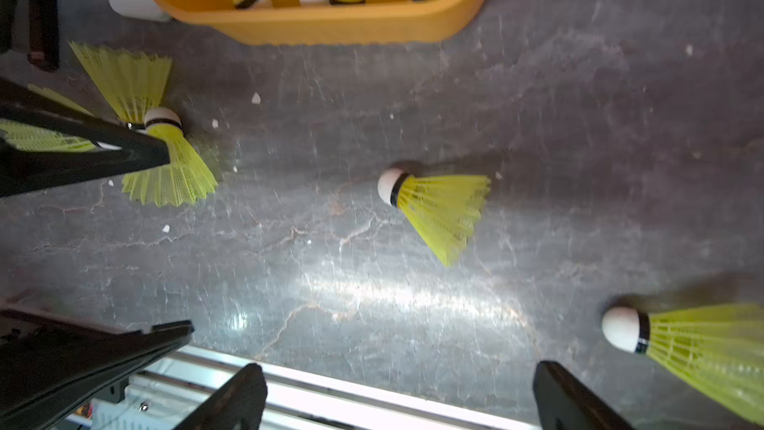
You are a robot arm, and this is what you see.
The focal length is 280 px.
> Relative to the shuttlecock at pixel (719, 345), is the camera's pointing error a rightward one?
Options: no | yes
no
> Would cropping away the left half of this picture keep the shuttlecock in view?
Options: no | yes
yes
